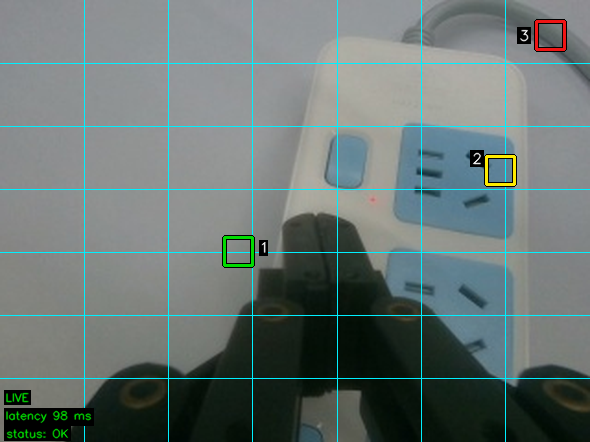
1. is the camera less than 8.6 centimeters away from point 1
no
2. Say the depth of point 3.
17.6 centimeters
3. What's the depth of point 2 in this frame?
12.3 centimeters
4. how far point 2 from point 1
8.9 centimeters
